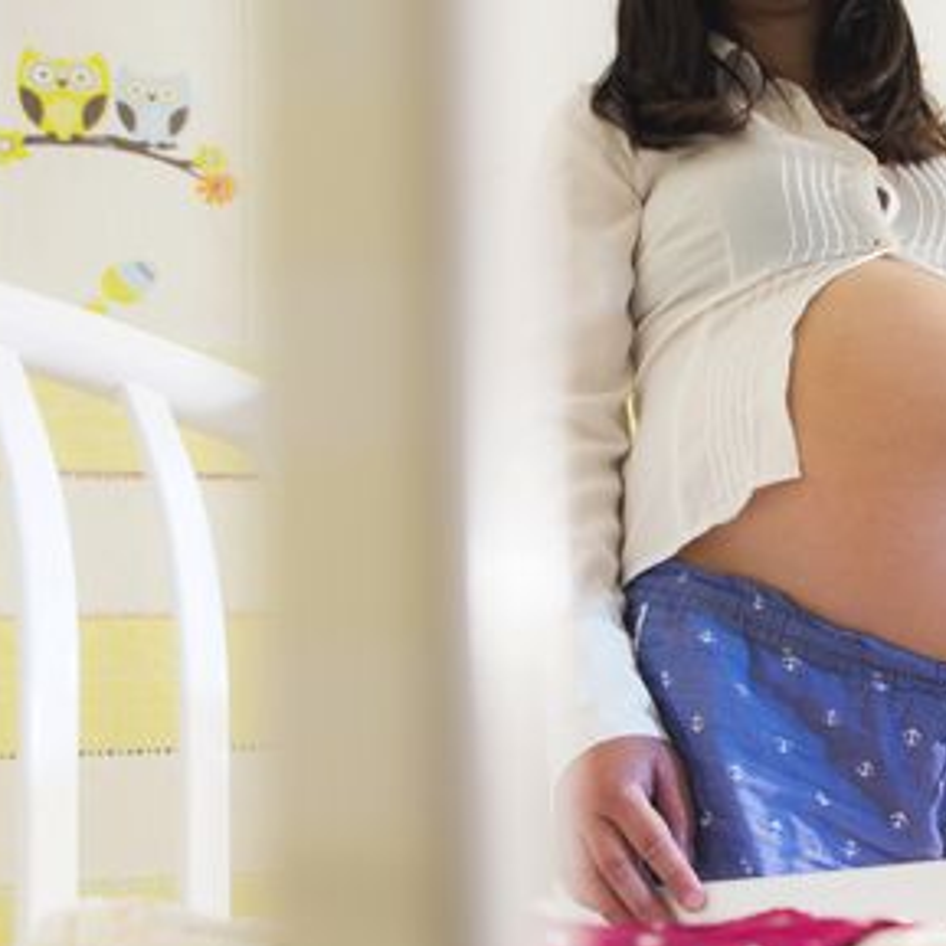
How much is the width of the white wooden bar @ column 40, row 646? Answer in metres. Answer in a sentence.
Edge to edge, the white wooden bar @ column 40, row 646 spans 0.05 m.
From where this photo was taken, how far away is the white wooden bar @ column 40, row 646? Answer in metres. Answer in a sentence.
The distance between the lens and the white wooden bar @ column 40, row 646 is 2.06 m.
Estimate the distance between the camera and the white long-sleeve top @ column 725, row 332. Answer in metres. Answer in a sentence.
In camera coordinates, the white long-sleeve top @ column 725, row 332 has a depth of 2.15 m.
